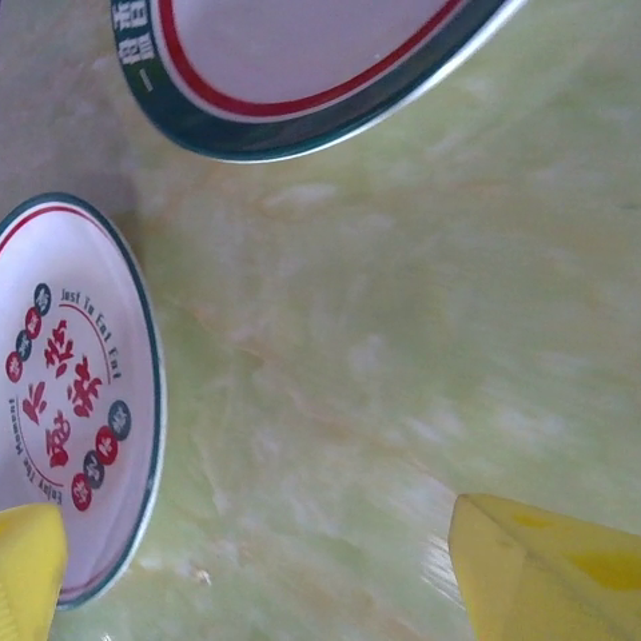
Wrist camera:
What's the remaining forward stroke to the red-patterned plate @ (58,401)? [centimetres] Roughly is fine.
Approx. 16 centimetres

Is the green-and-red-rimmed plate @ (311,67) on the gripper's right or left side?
Right

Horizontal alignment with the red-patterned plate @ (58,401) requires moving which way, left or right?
Left

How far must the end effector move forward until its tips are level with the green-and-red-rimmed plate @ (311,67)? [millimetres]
Approx. 125 millimetres

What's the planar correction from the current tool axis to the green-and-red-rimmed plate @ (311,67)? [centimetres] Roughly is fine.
2 centimetres to the right; 8 centimetres up

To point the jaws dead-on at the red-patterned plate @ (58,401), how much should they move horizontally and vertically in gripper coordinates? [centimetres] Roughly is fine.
10 centimetres to the left; 8 centimetres down

